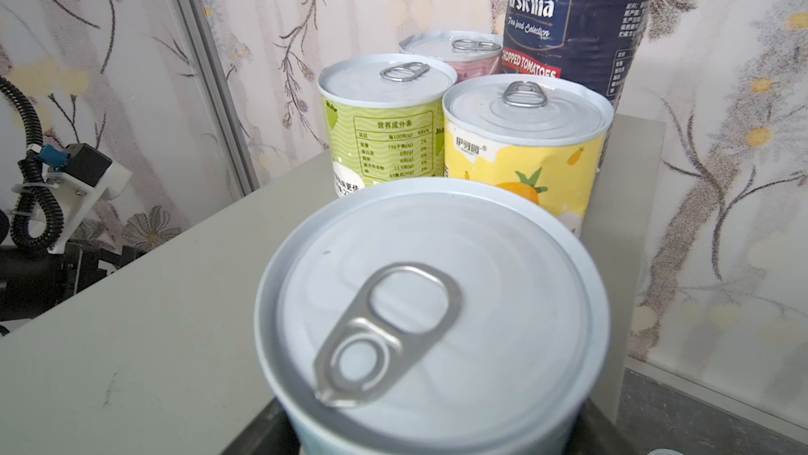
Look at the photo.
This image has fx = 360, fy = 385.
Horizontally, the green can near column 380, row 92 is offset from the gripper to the left.
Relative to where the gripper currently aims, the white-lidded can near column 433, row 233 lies 0.1 inches to the right and 1.6 inches up.
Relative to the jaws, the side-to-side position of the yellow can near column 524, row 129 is 1.6 inches to the right.
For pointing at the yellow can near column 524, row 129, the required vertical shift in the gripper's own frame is up.
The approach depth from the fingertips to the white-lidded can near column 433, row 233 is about 0.7 inches.
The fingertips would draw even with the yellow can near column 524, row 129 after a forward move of 3.2 inches.
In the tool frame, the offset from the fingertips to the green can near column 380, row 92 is 0.9 inches to the left, 2.1 inches up and 5.0 inches forward.
